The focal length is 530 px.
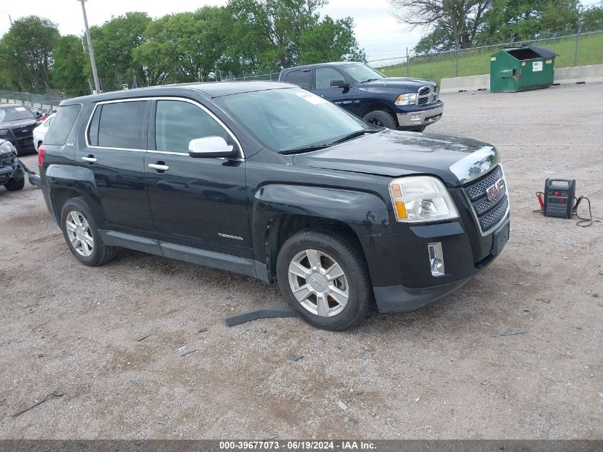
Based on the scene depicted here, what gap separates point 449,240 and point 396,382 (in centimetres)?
100

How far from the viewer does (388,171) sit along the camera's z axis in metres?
3.62

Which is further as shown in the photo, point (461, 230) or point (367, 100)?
point (367, 100)

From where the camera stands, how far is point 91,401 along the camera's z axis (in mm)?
3499

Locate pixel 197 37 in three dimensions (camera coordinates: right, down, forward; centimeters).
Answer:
(-1199, -2175, 6159)

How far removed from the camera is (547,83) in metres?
21.0

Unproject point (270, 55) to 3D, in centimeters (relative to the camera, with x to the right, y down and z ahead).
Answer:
(-270, -1485, 4644)

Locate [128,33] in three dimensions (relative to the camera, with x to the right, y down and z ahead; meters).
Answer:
(-24.37, -27.14, 75.42)

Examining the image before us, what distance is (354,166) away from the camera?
3760 mm

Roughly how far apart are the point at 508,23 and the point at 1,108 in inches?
1614

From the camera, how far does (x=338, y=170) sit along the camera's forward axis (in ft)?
12.4

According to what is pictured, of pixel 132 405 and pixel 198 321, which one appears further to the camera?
pixel 198 321

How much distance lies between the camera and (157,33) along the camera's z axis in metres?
65.3

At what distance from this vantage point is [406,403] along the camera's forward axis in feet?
10.5

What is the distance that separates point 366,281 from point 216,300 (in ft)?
5.46

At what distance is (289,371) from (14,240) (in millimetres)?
5421

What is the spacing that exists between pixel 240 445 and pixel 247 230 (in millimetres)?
1769

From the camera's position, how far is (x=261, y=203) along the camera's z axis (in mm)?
4090

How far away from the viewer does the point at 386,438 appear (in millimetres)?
2930

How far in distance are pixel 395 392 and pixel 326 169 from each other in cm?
158

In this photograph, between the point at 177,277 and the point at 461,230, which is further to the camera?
the point at 177,277

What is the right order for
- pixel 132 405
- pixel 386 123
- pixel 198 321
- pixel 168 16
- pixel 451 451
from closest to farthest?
pixel 451 451 → pixel 132 405 → pixel 198 321 → pixel 386 123 → pixel 168 16

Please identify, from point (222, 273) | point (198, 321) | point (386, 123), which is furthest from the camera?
point (386, 123)
